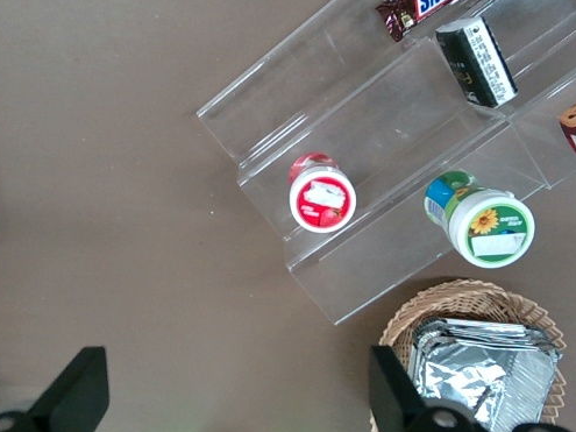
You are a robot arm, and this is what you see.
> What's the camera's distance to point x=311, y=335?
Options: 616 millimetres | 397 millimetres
616 millimetres
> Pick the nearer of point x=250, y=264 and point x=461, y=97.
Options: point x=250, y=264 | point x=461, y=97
point x=461, y=97
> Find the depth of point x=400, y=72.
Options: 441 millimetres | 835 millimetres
441 millimetres
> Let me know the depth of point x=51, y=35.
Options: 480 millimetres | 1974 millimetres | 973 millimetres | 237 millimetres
480 millimetres
